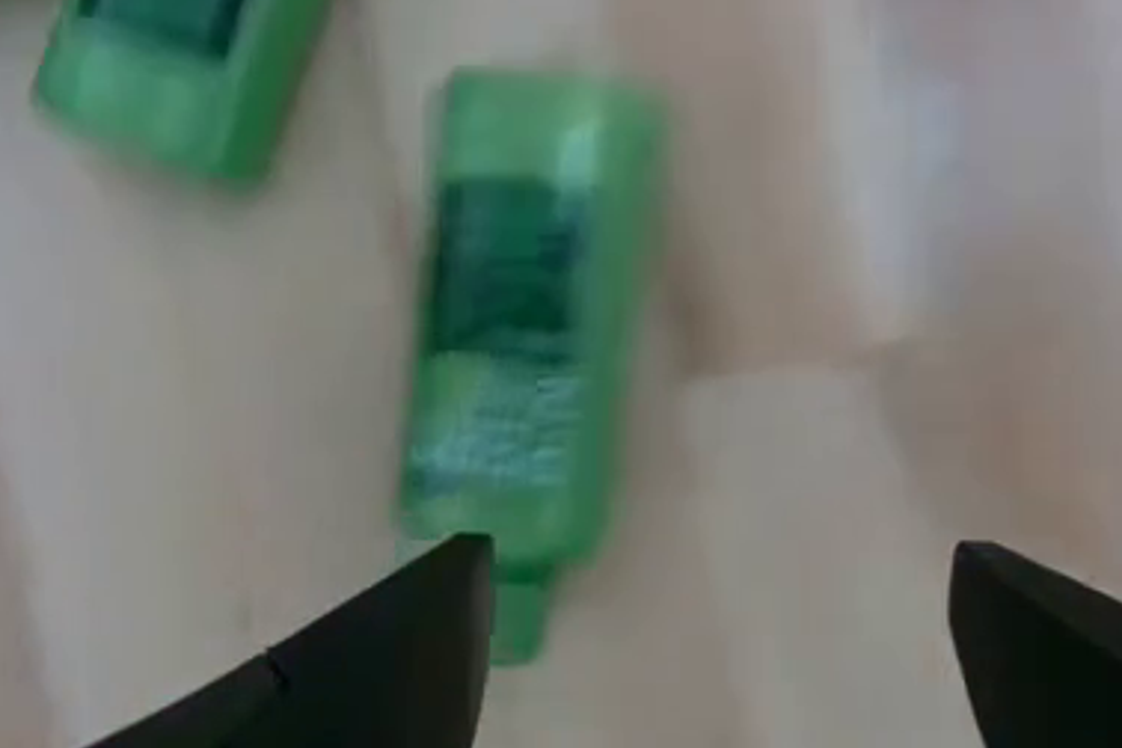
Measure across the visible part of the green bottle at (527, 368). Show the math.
True span ≈ 3.6 cm
Edge pixels: (415, 356), (624, 380)
Apparent span = √((624 - 415)² + (380 - 356)²) = 210 px
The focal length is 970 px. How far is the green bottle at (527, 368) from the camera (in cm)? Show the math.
Depth = focal length · true span / apparent span = 970 · 3.6 / 210 = 16.6 cm
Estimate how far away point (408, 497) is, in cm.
16.9
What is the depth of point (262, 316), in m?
0.188
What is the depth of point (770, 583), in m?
0.185
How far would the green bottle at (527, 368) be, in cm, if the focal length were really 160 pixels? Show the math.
Depth = focal length · true span / apparent span = 160 · 3.6 / 210 = 2.7 cm
